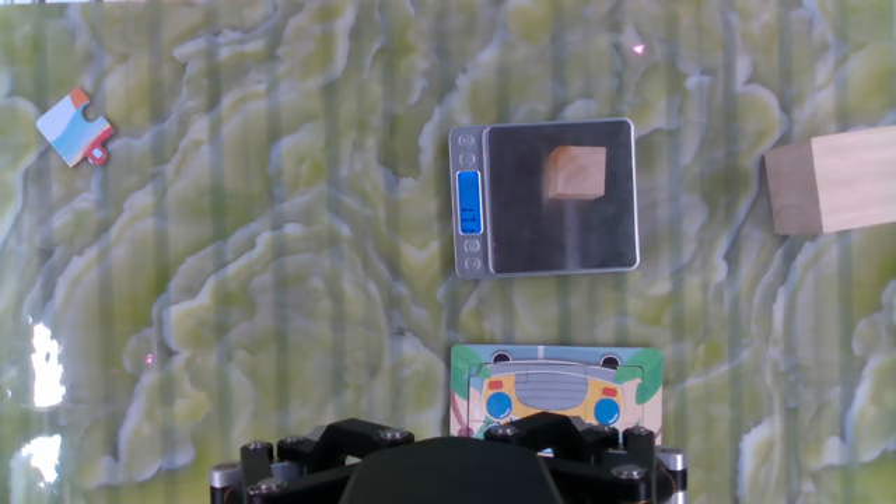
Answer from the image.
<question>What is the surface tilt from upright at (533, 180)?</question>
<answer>88°</answer>
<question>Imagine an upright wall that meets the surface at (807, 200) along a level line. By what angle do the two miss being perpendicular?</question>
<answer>89°</answer>
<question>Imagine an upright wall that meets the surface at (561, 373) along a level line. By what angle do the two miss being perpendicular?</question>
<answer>3°</answer>
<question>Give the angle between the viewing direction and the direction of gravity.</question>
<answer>0°</answer>
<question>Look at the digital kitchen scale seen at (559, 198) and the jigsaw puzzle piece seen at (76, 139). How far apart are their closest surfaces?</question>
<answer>233 mm</answer>
